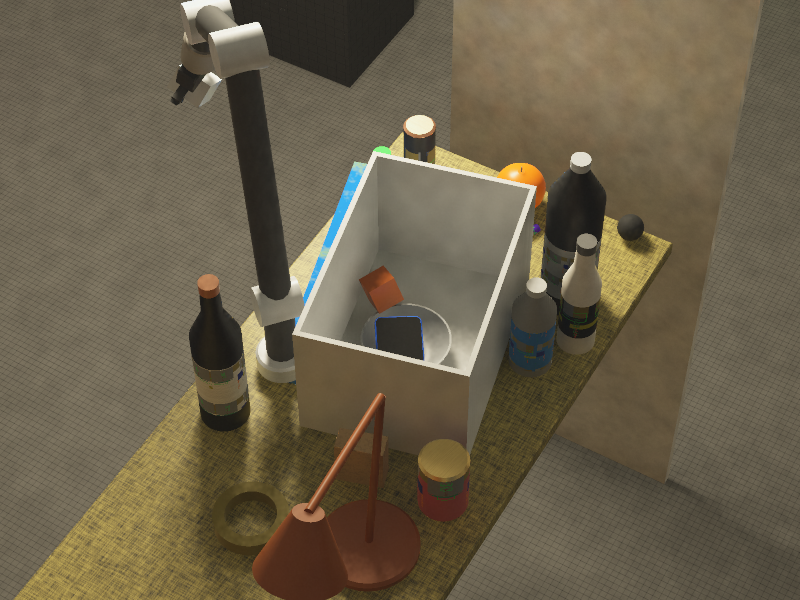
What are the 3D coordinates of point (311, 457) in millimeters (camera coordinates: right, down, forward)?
(-132, 234, 2606)

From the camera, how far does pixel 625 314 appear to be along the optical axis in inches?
109.52

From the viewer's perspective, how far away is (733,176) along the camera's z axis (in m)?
4.287

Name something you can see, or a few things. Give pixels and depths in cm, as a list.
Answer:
- can (443, 480): 244.9 cm
- block (381, 289): 270.9 cm

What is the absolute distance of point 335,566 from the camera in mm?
2133

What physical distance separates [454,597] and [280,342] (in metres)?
1.081

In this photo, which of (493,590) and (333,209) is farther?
(333,209)

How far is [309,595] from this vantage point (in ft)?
6.930

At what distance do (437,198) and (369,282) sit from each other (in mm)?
169

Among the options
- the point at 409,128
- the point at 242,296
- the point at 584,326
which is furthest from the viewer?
the point at 242,296

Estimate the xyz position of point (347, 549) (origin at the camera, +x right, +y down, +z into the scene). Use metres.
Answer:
(-0.074, 0.354, 2.482)

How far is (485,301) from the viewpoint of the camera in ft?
9.164

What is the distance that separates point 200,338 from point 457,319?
0.469 m

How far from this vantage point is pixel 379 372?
8.132 ft

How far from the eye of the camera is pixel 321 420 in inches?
102.86

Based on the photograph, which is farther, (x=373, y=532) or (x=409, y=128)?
(x=409, y=128)

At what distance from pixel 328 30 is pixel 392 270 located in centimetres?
167.5

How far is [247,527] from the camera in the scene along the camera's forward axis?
2527 mm
